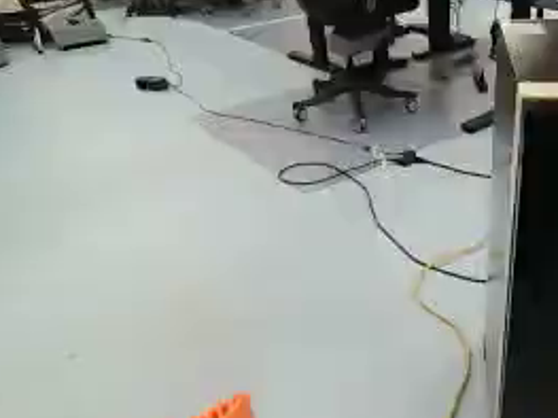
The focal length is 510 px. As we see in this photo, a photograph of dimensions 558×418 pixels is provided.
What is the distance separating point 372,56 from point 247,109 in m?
0.858

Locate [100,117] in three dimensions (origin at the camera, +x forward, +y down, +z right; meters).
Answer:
(3.330, -0.455, -0.890)

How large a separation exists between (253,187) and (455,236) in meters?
0.906

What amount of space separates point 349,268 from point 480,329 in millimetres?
513

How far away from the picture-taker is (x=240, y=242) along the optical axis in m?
1.941

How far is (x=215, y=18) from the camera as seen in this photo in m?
5.315

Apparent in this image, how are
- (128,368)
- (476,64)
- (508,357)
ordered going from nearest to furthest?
(508,357)
(128,368)
(476,64)

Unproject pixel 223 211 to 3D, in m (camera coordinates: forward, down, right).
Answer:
(2.170, 0.018, -0.194)

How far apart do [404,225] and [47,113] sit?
239.6 centimetres

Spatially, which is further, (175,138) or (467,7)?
(467,7)

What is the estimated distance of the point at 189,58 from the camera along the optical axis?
416.4cm

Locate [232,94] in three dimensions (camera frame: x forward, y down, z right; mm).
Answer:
(3374, -645, -229)

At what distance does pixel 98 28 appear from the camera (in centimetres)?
492.4

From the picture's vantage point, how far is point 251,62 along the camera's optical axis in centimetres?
390.9

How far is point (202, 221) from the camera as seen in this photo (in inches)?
83.62

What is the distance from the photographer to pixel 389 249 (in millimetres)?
1729

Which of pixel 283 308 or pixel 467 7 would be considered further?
pixel 467 7

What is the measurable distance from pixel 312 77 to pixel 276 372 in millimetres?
2482

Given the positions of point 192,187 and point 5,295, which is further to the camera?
point 192,187

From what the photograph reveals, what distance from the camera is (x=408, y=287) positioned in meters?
1.527

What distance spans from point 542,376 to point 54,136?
9.543ft

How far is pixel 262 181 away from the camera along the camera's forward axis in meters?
2.329

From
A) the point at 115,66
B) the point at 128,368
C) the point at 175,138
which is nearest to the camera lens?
the point at 128,368
